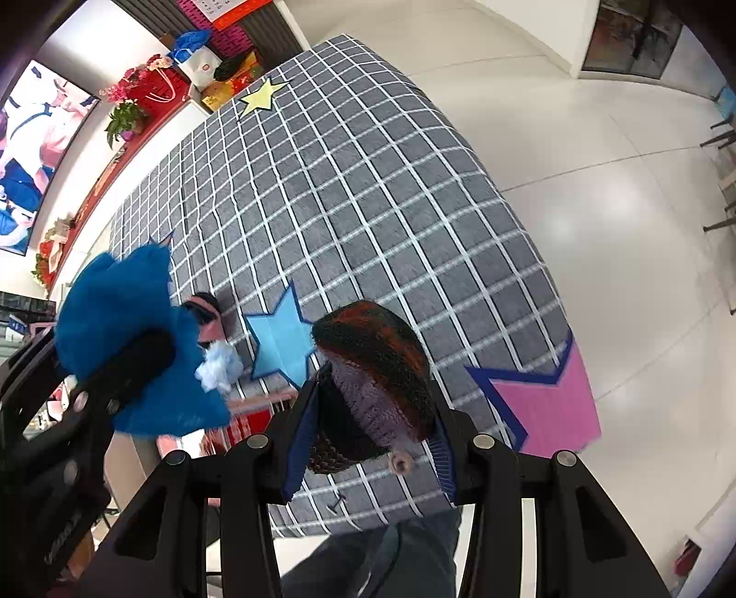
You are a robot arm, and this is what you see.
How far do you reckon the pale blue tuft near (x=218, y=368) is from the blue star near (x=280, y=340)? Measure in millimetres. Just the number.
84
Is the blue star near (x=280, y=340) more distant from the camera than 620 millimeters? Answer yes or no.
no
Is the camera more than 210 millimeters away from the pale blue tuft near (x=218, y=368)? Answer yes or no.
yes
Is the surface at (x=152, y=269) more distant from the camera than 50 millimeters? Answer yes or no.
yes
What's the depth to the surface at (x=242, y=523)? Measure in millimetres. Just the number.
46
